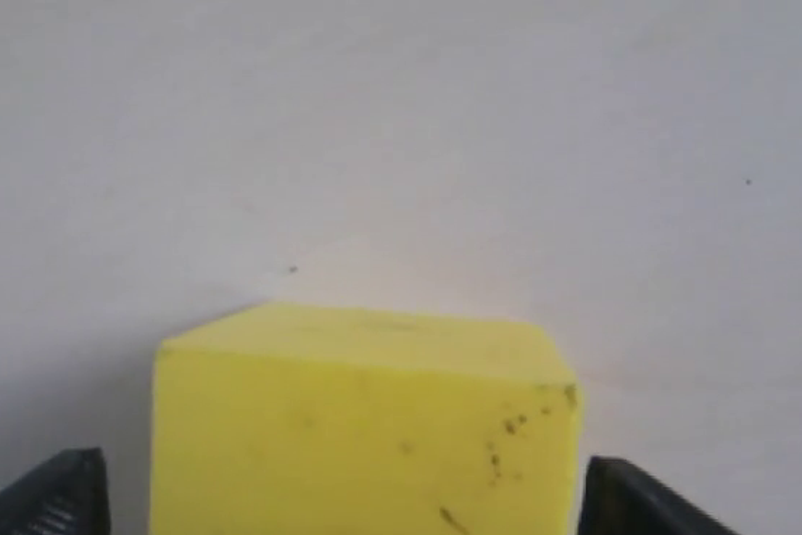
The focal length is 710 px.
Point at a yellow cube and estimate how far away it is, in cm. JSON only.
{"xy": [364, 467], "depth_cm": 9.4}
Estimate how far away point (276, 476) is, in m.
0.097
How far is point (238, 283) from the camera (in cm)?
15.7
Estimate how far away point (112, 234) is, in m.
0.160
